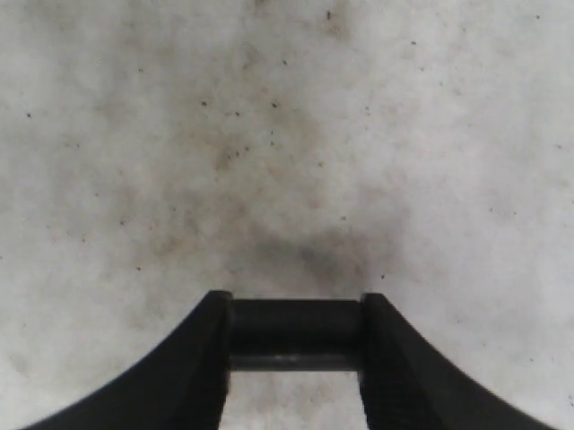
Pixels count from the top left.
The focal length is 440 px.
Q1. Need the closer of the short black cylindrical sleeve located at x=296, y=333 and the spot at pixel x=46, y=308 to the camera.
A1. The nearer one is the short black cylindrical sleeve located at x=296, y=333.

